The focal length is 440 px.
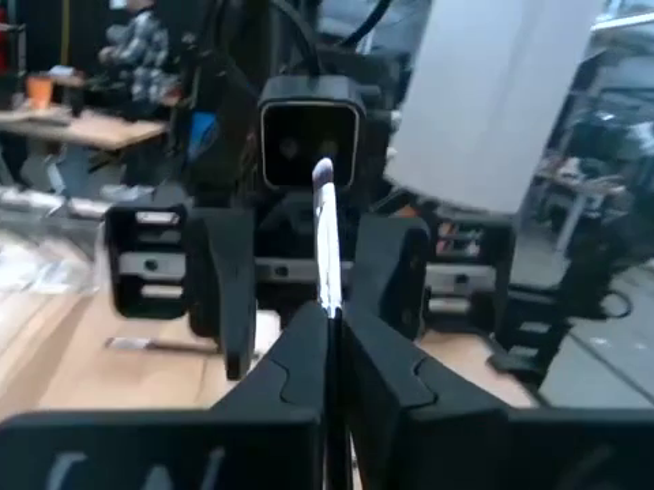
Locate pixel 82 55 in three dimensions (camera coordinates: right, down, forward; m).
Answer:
(-2.044, -1.588, 3.523)

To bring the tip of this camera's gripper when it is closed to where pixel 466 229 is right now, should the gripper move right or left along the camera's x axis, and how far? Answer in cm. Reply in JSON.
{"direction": "right", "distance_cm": 5.9}

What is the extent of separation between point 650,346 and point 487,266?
132.73 inches

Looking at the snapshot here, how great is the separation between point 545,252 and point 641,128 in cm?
130.1

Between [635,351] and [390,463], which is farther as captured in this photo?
[635,351]

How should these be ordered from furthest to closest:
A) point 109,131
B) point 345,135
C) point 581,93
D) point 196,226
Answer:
point 581,93 → point 109,131 → point 345,135 → point 196,226

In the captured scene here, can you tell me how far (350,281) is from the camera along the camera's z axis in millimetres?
152

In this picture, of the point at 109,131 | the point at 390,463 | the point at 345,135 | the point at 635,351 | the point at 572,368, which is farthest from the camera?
the point at 635,351

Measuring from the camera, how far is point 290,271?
18.9 cm

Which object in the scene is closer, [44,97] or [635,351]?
[44,97]

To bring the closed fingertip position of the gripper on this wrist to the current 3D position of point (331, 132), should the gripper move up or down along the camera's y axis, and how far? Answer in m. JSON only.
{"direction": "up", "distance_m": 0.068}

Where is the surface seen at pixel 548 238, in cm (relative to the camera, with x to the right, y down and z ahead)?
(203.0, -5.5, 421.9)

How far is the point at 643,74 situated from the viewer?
12.593 ft

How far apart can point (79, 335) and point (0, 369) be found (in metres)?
0.070

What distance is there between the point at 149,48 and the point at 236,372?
3489mm

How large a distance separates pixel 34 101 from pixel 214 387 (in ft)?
6.463

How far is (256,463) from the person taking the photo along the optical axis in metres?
0.035

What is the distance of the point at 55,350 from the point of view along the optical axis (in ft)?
1.168

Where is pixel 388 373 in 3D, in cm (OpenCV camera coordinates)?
(1.0, 2.0, 7.0)

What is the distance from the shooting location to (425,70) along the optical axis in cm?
46.9

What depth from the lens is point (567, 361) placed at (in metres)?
2.427

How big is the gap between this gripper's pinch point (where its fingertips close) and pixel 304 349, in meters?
0.032

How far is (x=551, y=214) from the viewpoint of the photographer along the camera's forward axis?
418.9 cm

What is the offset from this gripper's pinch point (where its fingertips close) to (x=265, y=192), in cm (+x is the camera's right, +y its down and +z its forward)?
(-3.0, -4.4, 9.0)

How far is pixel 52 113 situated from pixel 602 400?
9.118 feet

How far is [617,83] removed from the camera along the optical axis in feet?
12.813
